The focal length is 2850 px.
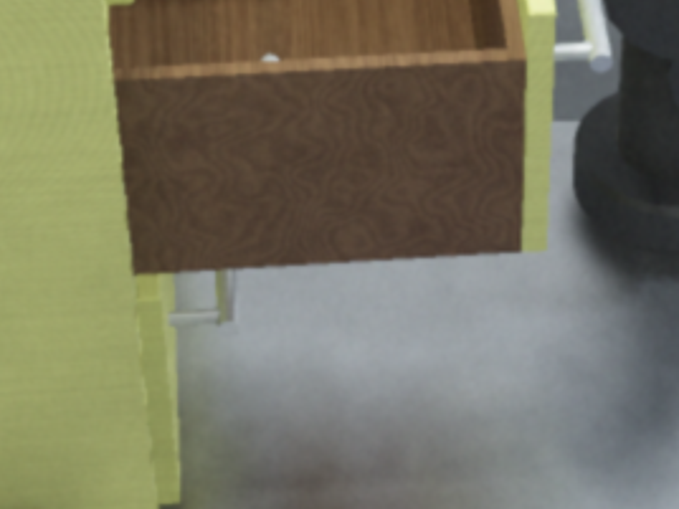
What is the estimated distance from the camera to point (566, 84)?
2946 mm

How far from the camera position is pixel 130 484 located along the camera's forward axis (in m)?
1.446

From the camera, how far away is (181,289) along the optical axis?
1.620m

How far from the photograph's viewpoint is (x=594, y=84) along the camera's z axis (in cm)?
294.5

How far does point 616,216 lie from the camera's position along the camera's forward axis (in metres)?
1.626
